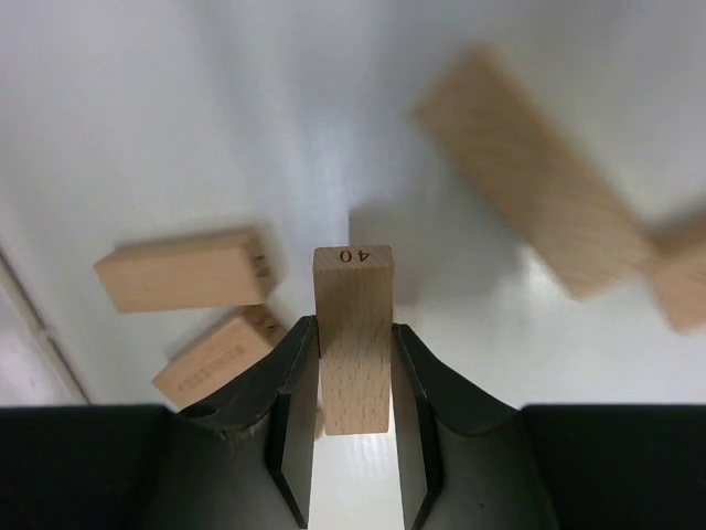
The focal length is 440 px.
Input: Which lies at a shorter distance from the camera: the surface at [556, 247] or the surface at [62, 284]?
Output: the surface at [556, 247]
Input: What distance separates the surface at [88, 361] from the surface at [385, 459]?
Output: ~167 millimetres
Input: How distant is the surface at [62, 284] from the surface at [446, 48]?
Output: ~203 millimetres
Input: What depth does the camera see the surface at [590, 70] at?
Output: ~111 millimetres
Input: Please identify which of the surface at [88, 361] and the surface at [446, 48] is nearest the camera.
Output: the surface at [446, 48]
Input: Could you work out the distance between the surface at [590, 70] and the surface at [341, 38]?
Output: ~67 millimetres
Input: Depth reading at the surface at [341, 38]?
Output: ~123 millimetres
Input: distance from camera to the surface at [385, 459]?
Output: ~206 millimetres
